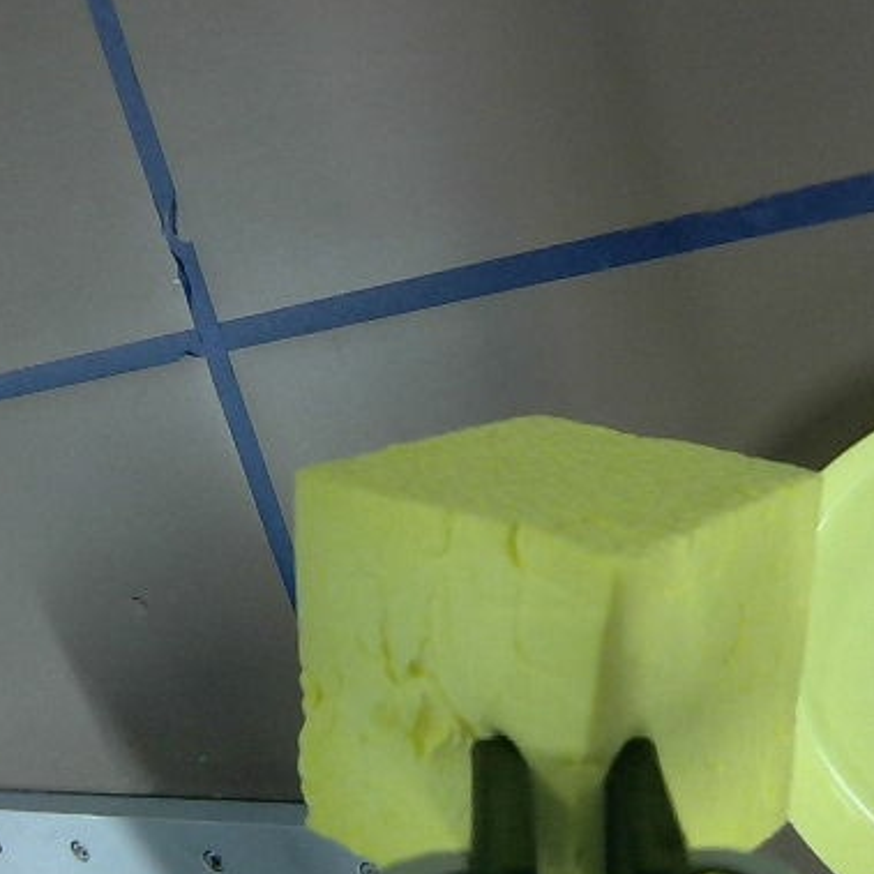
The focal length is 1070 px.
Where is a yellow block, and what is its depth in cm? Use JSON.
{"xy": [552, 605], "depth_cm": 14.5}
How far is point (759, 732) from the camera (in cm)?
18.1
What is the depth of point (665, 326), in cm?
30.4
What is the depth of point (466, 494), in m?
0.163
